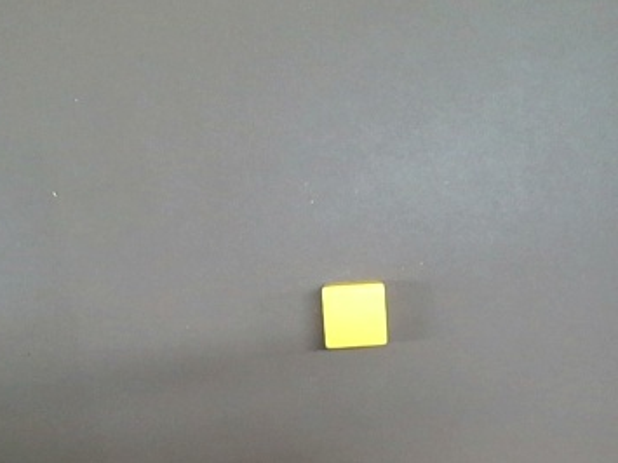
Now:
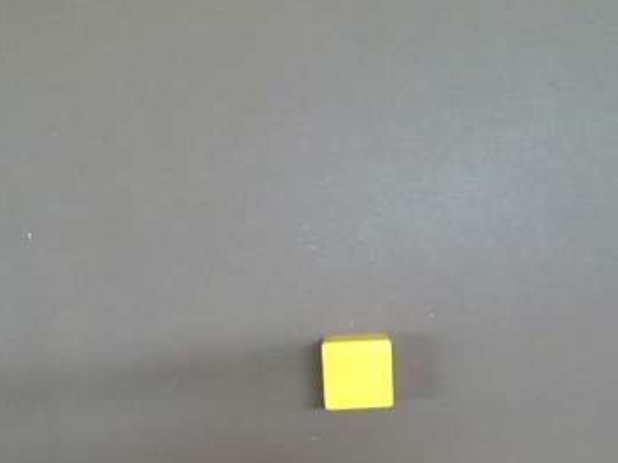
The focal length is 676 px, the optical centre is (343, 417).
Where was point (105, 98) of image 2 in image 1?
[122, 67]
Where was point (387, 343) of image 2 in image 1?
[381, 287]
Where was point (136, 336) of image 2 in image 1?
[153, 286]
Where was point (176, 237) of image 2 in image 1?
[188, 194]
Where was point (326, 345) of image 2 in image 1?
[325, 289]
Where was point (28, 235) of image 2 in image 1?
[54, 195]
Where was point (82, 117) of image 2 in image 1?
[101, 84]
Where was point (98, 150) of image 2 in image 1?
[116, 115]
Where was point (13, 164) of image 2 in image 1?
[38, 129]
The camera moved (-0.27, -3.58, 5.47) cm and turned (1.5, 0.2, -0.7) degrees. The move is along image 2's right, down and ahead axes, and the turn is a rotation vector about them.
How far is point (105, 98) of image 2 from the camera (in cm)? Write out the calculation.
In image 1: (122, 67)
Lens distortion: small
Corrected for the turn = (122, 67) rotated by (-1.5, -0.2, 0.7) degrees = (126, 86)
Disparity in x = 126 − 105 = 21 px
Pixels from centre = 126 − 343 = -217 px
Depth = (focal length × move right − pixels from centre × move ahead) / disparity = (676 × (-0.27) − (-217) × 5.47) / 21 = (-182.52 − (-1186.99)) / 21 = 1004.47 / 21 = 47.8 cm
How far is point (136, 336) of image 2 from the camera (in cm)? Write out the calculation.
In image 1: (153, 286)
Lens distortion: small
Corrected for the turn = (153, 286) rotated by (-1.5, -0.2, 0.7) degrees = (153, 302)
Disparity in y = 302 − 336 = -34 px
Pixels from centre = 302 − 417 = -115 px
Depth = (focal length × move down − pixels from centre × move ahead) / disparity = (676 × (-3.58) − (-115) × 5.47) / (-34) = (-2420.08 − (-629.05)) / (-34) = -1791.03 / (-34) = 52.7 cm
